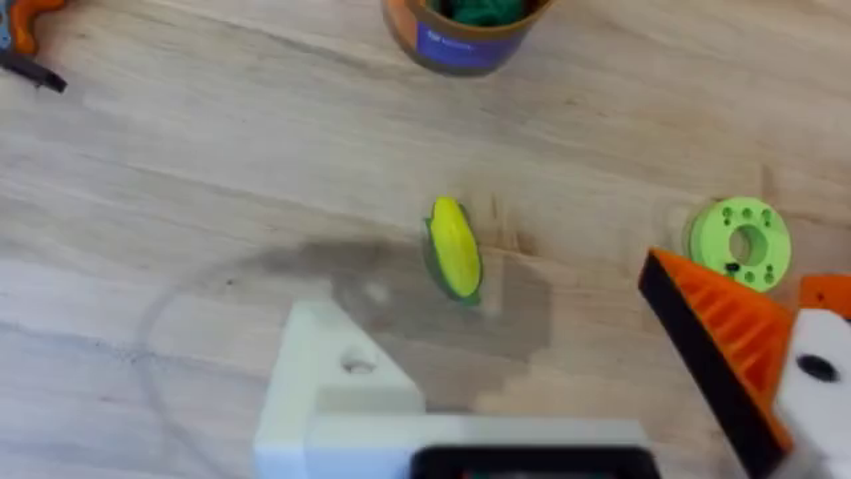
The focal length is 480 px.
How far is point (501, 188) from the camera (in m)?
0.43
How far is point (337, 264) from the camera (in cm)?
40.9
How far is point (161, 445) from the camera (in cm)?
37.7
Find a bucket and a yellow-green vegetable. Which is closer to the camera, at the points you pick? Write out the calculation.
Bucket: pixel (458, 27), depth ≈ 33.8 cm
Yellow-green vegetable: pixel (454, 249), depth ≈ 39.1 cm
Comparison: 33.8 < 39.1
Closer: bucket
